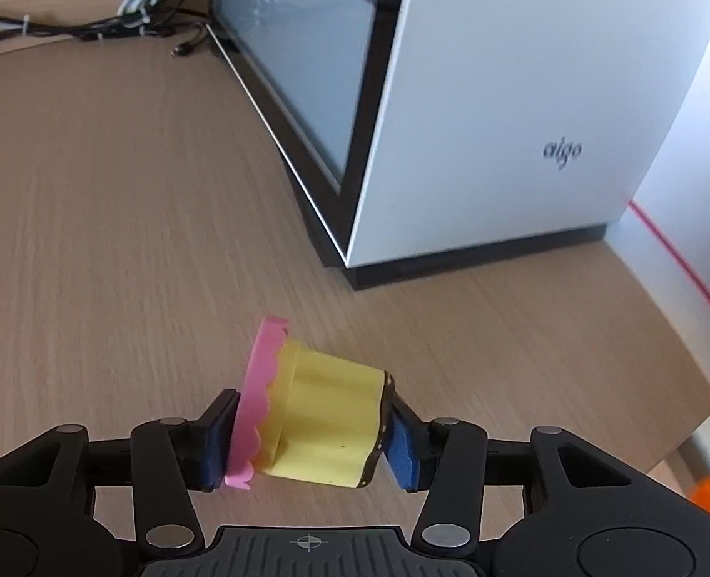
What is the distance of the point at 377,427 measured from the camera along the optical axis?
122 millimetres

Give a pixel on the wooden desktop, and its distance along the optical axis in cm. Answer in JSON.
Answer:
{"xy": [55, 250], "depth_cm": 19.1}

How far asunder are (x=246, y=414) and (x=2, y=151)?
0.27 metres

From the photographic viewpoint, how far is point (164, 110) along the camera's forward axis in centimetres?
29.7

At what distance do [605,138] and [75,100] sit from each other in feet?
1.15

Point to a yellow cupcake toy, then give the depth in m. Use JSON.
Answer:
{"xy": [324, 425], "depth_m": 0.120}

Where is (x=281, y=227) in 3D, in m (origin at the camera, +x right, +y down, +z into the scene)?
(-0.036, -0.030, 0.228)

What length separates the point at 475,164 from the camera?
0.487 ft

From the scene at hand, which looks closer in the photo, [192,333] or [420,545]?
[420,545]

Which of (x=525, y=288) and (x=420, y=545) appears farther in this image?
(x=525, y=288)

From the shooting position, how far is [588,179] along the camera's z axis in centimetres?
17.9

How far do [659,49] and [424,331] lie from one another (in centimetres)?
15.6

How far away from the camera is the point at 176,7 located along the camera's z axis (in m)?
0.40

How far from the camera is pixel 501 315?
0.698 ft

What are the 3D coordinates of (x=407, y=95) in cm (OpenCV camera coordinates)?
(1.5, -5.2, 12.0)

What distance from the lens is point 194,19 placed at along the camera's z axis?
16.29 inches

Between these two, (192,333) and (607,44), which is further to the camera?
(192,333)

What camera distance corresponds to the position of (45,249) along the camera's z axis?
7.48 inches
